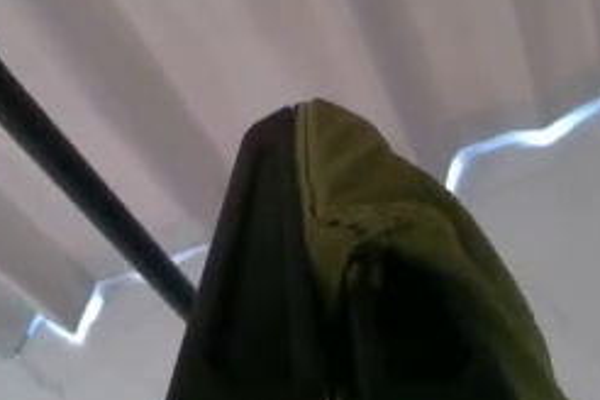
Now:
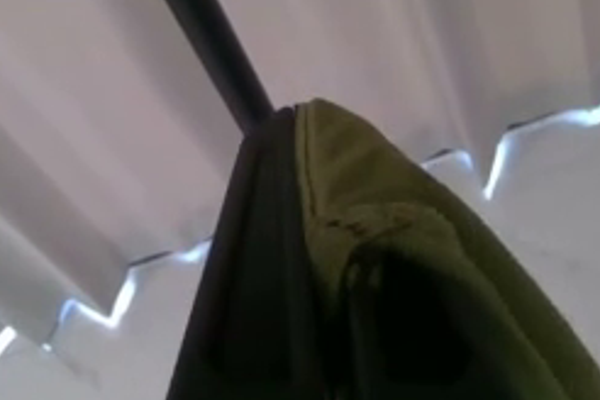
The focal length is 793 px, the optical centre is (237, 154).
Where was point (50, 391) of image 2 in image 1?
out of view
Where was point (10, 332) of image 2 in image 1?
out of view
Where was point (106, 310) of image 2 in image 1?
[71, 327]
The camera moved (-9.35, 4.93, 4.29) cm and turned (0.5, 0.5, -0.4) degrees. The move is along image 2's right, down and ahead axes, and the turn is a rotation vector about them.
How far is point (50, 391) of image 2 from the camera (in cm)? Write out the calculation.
Same point in image 1: out of view, so can't triangulate
Depth by eye ≈ 154.7 cm
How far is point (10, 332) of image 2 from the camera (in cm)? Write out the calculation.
Same point in image 1: out of view, so can't triangulate
Depth by eye ≈ 164.9 cm
